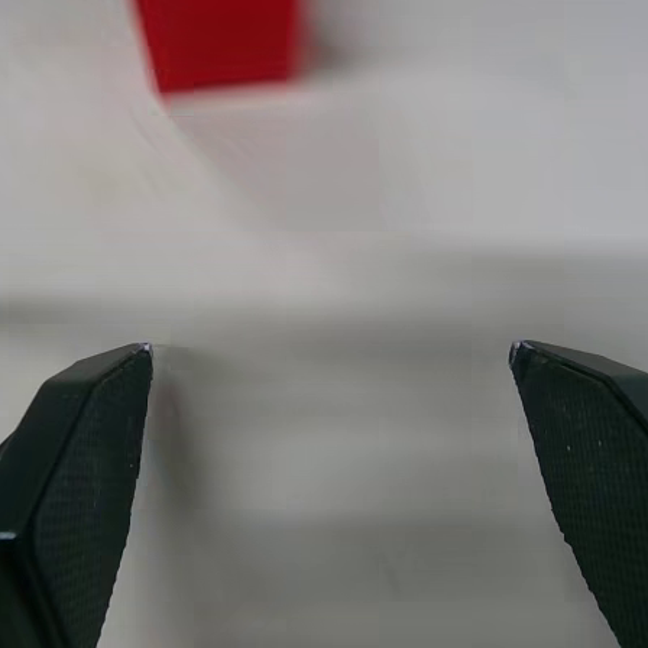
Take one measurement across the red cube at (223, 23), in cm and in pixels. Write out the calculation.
Actual span ≈ 2.9 cm
Opposite edges: (142, 23), (300, 23)
Span in the image = 300 − 142 = 158 px
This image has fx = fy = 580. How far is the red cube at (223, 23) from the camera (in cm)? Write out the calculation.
Distance from the camera = focal length × actual span ÷ span in the image = 580 × 2.9 ÷ 158 = 10.6 cm
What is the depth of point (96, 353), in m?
0.103
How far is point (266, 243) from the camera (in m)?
0.111
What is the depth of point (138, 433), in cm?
8.9
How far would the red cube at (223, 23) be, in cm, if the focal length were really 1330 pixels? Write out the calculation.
Distance from the camera = focal length × actual span ÷ span in the image = 1330 × 2.9 ÷ 158 = 24.4 cm
